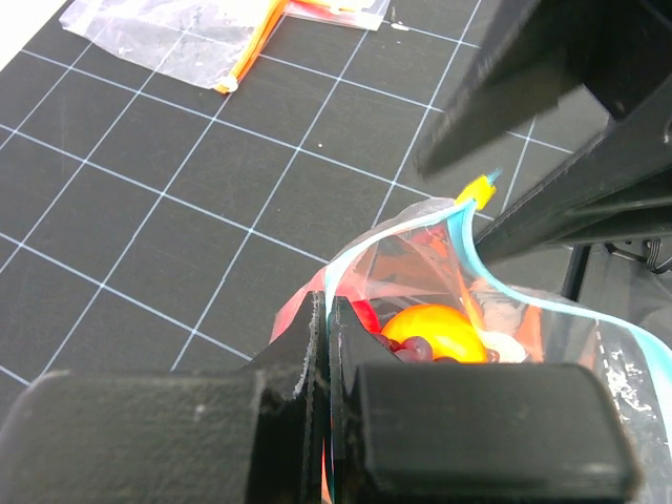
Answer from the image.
How much farther the spot at [353, 82] is than the spot at [488, 248] from the camera: 12in.
Behind the spot at [176, 271], at a greater camera distance, sits the spot at [233, 65], by 3in.
A straight line from the spot at [215, 164] to the spot at [233, 65] would be 5in long.
The distance between the camera and the spot at [615, 43] comes out to 6in.
